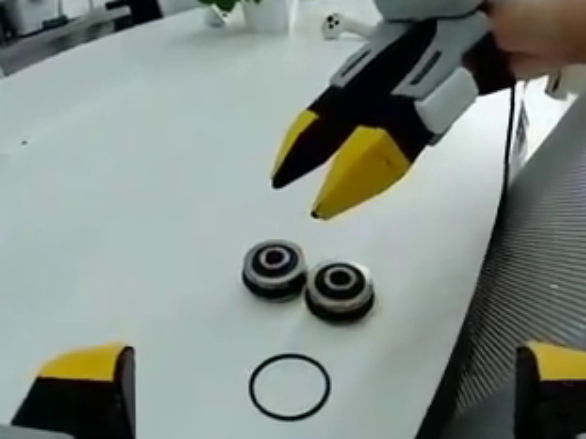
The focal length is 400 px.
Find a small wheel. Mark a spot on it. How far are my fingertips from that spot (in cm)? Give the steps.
Where the fingertips would meet: pixel (350, 355), depth ≈ 11.6 cm
Small wheel: pixel (274, 266), depth ≈ 25.1 cm
Ahead = object depth - fingertip depth = 25.1 - 11.6 = 13.5 cm
Right of the fingertips ≈ -4.5 cm
Down from the fingertips ≈ 0.4 cm
Straight-line distance = √(ahead² + right² + down²) = √(13.5² + (-4.5)² + 0.4²) = 14.2 cm
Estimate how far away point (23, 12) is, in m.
1.60
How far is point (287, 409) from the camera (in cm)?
18.5
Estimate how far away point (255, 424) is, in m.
0.18
